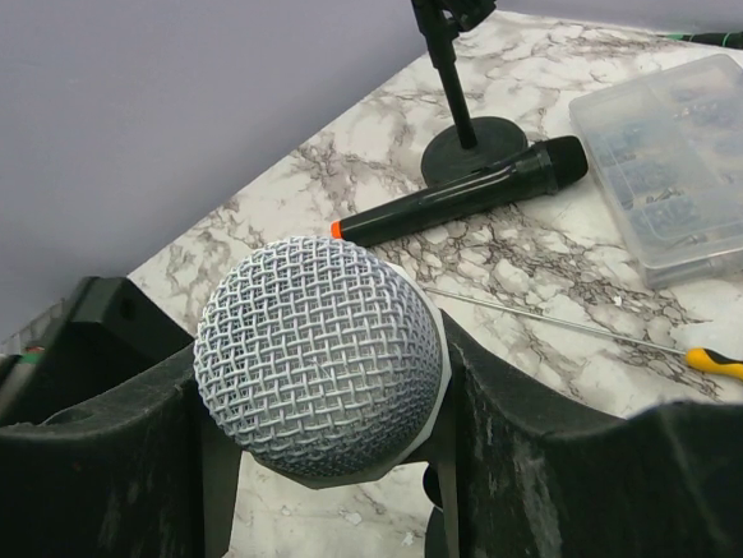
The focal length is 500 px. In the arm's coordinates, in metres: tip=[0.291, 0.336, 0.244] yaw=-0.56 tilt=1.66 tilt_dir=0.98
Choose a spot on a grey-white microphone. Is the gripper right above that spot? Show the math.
Grey-white microphone: at (323, 356)
Spot straight below the gripper: (496, 539)
Gap right in the picture ~ 0.017 m (measured in the arm's xy plane; from this camera angle, the point appears left of the landing spot)
Gap up in the picture ~ -0.045 m (measured in the arm's xy plane; from this camera angle, the point appears above the landing spot)
Picture right, in the arm's axes = (cos(yaw), sin(yaw)) = (cos(-0.56), sin(-0.56)) = (0.847, -0.531)
Picture up, in the arm's axes = (-sin(yaw), cos(yaw)) = (0.531, 0.847)
Move = gap right * picture right + gap up * picture up = 0.017 * (0.847, -0.531) + (-0.045) * (0.531, 0.847) = (-0.009, -0.047) m
Target = tip + move = (0.291, 0.336) + (-0.009, -0.047) = (0.282, 0.289) m
Length of the move = sqrt((-0.009)**2 + (-0.047)**2) = 0.048 m
Lined up (within 0.02 m)? 0.048 >= 0.02, so no
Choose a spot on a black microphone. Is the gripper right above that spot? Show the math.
Black microphone: at (553, 162)
Spot straight below the gripper: (496, 539)
Gap right in the picture ~ 0.110 m
Gap up in the picture ~ 0.267 m
Picture right, in the arm's axes = (cos(yaw), sin(yaw)) = (cos(-0.56), sin(-0.56)) = (0.847, -0.531)
Picture up, in the arm's axes = (-sin(yaw), cos(yaw)) = (0.531, 0.847)
Move = gap right * picture right + gap up * picture up = 0.110 * (0.847, -0.531) + 0.267 * (0.531, 0.847) = (0.235, 0.168) m
Target = tip + move = (0.291, 0.336) + (0.235, 0.168) = (0.526, 0.504) m
Length of the move = sqrt(0.235**2 + 0.168**2) = 0.289 m
Lined up (within 0.02 m)? 0.289 >= 0.02, so no
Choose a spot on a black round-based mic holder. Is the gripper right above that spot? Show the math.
Black round-based mic holder: at (447, 161)
Spot straight below the gripper: (496, 539)
Gap right in the picture ~ 0.020 m (measured in the arm's xy plane; from this camera angle, the point appears left of the landing spot)
Gap up in the picture ~ 0.341 m
Picture right, in the arm's axes = (cos(yaw), sin(yaw)) = (cos(-0.56), sin(-0.56)) = (0.847, -0.531)
Picture up, in the arm's axes = (-sin(yaw), cos(yaw)) = (0.531, 0.847)
Move = gap right * picture right + gap up * picture up = 0.020 * (0.847, -0.531) + 0.341 * (0.531, 0.847) = (0.198, 0.278) m
Target = tip + move = (0.291, 0.336) + (0.198, 0.278) = (0.489, 0.614) m
Length of the move = sqrt(0.198**2 + 0.278**2) = 0.341 m
Lined up (within 0.02 m)? 0.341 >= 0.02, so no
